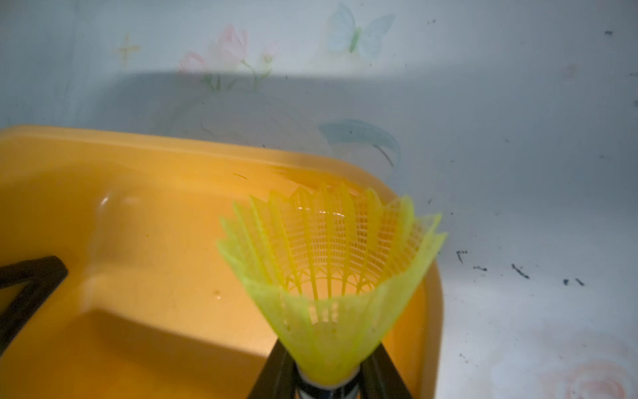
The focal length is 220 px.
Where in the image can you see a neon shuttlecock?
(331,328)

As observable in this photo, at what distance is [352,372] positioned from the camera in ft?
0.21

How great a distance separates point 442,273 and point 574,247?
0.07 m

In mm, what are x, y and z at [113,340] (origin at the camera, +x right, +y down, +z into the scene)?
(-158, 95, 170)

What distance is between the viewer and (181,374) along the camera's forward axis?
0.521 ft

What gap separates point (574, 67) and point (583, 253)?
9.9 centimetres

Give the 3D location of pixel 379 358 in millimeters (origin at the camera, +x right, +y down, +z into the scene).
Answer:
(18, 43, 68)

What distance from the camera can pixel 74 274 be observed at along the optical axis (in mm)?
165

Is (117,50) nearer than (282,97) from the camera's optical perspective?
No

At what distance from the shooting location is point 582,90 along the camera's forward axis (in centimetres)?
12.8

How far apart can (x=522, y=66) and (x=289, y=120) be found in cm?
14.8

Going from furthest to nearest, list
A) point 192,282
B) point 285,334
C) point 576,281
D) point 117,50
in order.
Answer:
point 117,50 > point 192,282 > point 576,281 > point 285,334

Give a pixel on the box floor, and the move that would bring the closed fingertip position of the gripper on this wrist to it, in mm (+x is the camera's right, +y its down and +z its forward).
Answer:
[138, 241], offset (-138, -26, 73)

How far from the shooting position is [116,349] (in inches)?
6.67

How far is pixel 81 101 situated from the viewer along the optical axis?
0.21m

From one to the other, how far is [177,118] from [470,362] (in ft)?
0.85

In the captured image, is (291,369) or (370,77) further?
(370,77)

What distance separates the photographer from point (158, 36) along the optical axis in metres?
0.19

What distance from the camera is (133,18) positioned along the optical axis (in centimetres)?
20.1
